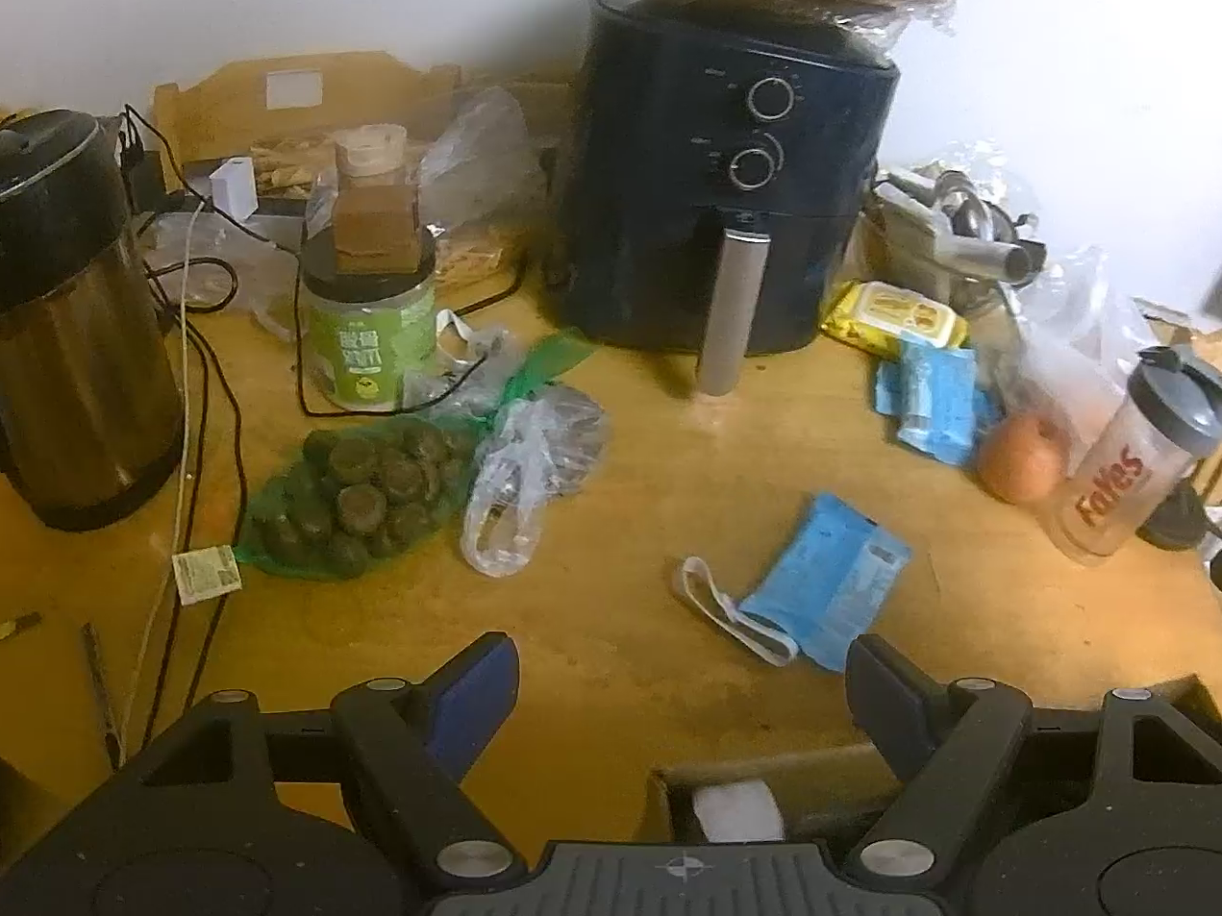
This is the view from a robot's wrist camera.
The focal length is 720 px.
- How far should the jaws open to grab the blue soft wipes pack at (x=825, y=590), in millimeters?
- About 74 mm across.
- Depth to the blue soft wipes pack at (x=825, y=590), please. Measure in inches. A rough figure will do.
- 18 in or so.
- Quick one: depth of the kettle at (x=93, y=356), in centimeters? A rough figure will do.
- It's roughly 33 cm from the lens.
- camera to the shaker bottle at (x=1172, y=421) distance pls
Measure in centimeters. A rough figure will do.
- 42 cm.
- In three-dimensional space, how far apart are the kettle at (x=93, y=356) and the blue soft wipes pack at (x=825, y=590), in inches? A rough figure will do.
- Just about 20 in.
